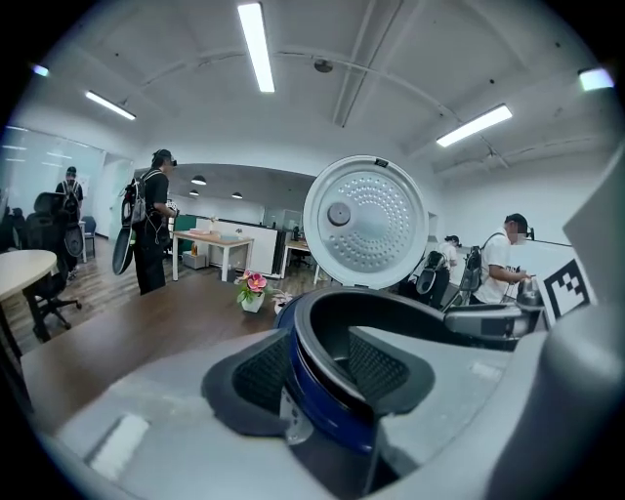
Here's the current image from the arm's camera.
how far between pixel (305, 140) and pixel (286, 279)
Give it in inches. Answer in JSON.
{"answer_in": 112.3}
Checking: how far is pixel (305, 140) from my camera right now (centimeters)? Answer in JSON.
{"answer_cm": 246.5}
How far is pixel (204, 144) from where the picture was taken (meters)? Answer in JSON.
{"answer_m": 2.270}
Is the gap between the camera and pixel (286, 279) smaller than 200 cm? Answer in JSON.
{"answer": false}
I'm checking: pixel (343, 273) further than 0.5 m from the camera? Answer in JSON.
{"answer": false}
